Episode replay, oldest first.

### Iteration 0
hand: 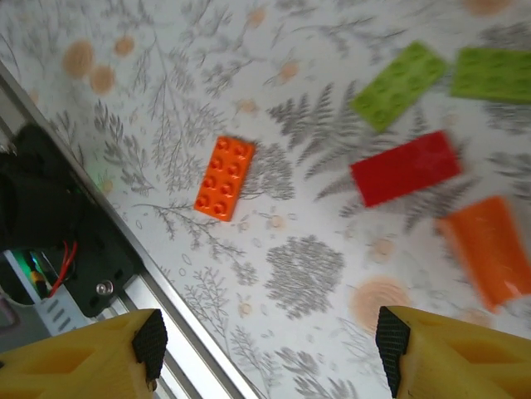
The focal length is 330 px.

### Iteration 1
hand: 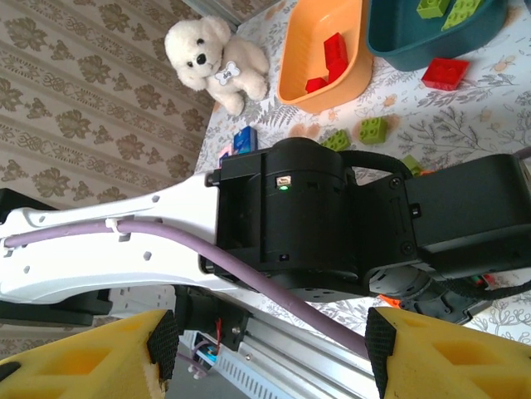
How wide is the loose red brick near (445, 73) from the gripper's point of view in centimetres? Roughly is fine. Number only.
5
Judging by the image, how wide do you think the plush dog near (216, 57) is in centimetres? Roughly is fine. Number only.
14
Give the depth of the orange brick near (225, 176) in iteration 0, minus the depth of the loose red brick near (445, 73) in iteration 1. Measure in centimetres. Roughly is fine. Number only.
-14

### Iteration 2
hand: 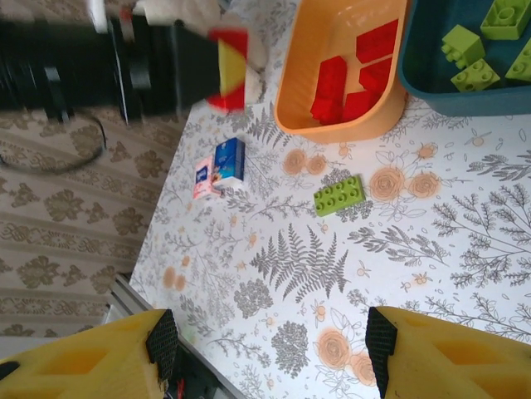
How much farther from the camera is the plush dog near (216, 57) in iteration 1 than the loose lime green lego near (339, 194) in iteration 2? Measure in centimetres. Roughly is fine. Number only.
25
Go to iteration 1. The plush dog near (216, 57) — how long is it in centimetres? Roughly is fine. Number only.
23
